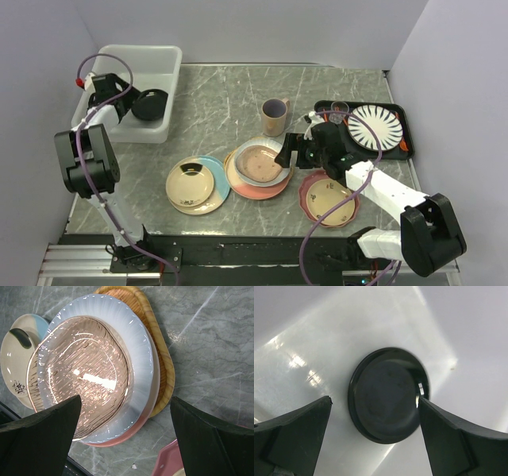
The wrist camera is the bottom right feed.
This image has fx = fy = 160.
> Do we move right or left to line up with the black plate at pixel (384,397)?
right
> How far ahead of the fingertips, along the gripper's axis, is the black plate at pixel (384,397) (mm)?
56
